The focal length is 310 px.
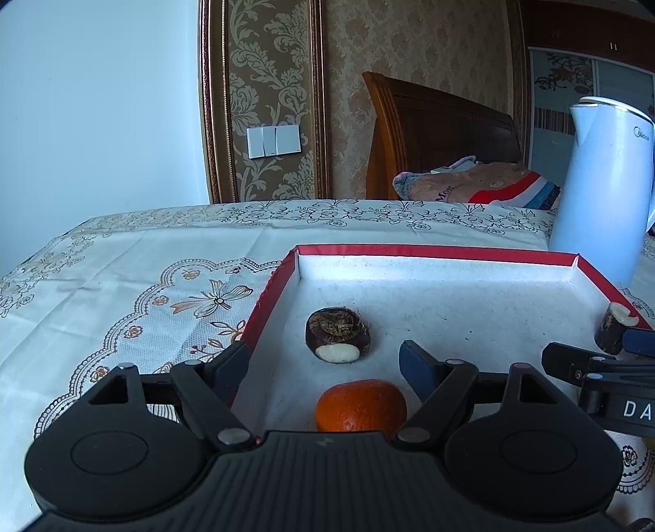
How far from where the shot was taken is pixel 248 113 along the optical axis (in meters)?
0.754

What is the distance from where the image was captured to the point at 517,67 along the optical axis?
188.0 cm

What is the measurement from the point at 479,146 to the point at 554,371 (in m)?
1.793

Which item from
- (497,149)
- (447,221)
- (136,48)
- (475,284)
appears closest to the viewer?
(475,284)

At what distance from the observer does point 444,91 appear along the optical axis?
1.355 m

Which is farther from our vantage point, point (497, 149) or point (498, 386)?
point (497, 149)

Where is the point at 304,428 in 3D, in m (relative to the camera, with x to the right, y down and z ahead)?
(-0.011, 0.086, 0.152)

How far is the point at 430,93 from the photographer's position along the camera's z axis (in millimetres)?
1198

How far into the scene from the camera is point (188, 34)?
56.7 cm

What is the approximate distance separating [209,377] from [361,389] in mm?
67

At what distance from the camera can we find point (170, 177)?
0.732 metres

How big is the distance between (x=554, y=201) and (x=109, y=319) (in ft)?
6.556

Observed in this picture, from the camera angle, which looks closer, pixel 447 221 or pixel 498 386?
pixel 498 386

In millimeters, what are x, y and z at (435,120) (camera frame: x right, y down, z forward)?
(509, -689, 1212)

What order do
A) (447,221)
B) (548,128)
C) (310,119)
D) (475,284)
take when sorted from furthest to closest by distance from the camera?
(548,128) > (310,119) > (447,221) > (475,284)

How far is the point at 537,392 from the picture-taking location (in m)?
0.072

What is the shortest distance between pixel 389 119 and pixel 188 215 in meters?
0.834

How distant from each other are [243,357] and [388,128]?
1.084m

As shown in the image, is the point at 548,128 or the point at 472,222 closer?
the point at 472,222

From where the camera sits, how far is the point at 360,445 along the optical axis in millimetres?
57

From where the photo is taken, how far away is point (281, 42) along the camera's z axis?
721 mm

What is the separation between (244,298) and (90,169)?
2.362 ft

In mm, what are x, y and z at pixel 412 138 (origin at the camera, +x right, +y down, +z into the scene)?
(356, -535, 1113)
